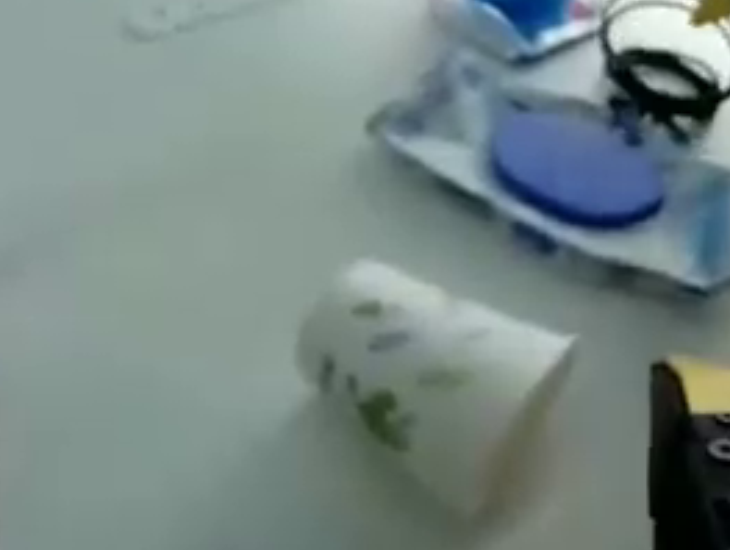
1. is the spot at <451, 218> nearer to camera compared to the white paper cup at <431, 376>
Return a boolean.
false
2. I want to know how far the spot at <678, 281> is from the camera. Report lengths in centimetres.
Close to 24.8 centimetres.
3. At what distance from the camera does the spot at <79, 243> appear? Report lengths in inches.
10.8 inches from the camera.
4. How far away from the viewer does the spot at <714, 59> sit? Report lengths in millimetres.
Somewhere near 410 millimetres.
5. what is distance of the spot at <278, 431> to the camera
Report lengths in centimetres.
I'd say 22.2 centimetres.
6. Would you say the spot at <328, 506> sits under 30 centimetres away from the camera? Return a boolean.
true
